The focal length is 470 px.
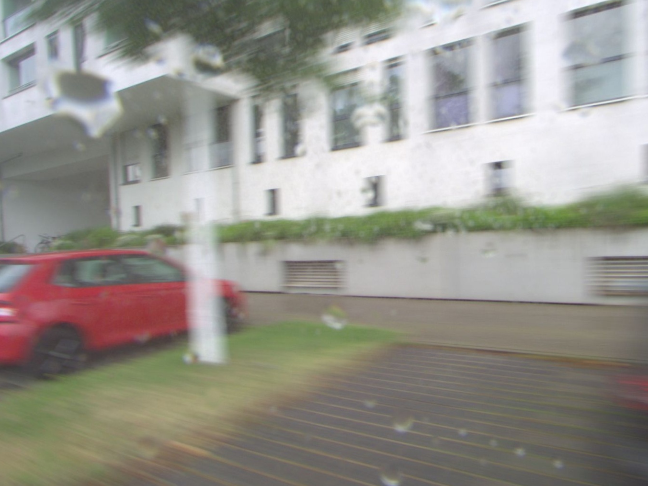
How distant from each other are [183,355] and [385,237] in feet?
19.6

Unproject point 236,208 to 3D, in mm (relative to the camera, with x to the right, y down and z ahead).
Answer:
(-3228, -1234, 18249)

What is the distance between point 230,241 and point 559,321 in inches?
376

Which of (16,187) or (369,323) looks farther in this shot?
(16,187)

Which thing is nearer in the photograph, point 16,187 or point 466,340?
point 466,340

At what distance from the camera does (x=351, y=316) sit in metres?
8.73

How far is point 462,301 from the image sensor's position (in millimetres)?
9658

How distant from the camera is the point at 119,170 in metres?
23.0

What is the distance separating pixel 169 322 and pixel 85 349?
1162 mm

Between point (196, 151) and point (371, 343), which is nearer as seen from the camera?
point (196, 151)

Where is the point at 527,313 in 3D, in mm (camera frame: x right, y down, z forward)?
(3587, 1190, 7929)

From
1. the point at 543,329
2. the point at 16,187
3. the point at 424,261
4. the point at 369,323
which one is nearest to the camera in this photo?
the point at 543,329

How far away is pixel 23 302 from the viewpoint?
5631 mm

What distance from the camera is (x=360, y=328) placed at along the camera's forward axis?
7095mm

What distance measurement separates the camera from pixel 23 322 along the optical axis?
5.64 metres

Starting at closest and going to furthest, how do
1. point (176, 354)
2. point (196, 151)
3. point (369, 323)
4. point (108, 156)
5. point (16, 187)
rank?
point (196, 151) < point (176, 354) < point (369, 323) < point (108, 156) < point (16, 187)

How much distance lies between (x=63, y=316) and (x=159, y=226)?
11.7 meters

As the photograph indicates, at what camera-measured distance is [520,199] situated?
34.7 feet

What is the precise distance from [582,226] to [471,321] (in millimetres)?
2872

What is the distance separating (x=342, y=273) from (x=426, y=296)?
8.14ft

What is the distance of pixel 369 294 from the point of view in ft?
36.2

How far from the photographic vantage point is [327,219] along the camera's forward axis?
12987mm

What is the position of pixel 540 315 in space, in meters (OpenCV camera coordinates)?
(3.72, 1.19, 7.70)
